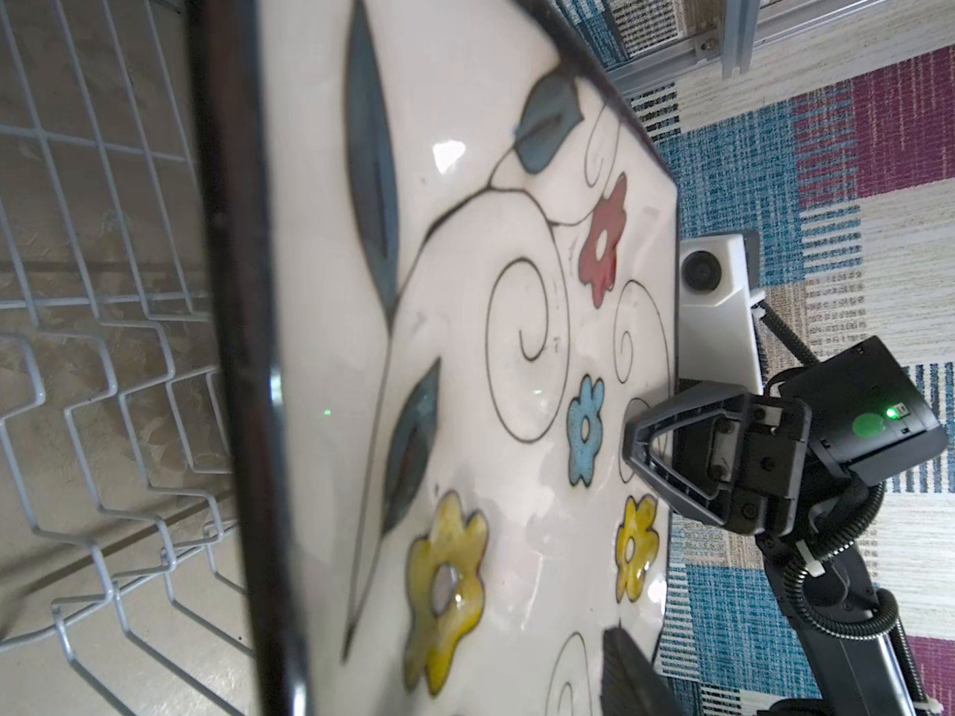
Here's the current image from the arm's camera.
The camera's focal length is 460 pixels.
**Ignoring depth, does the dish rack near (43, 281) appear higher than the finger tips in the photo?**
Yes.

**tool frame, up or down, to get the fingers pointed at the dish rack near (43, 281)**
Shift up.

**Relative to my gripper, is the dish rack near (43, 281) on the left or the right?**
I'm going with left.

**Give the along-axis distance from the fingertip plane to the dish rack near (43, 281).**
18cm more.

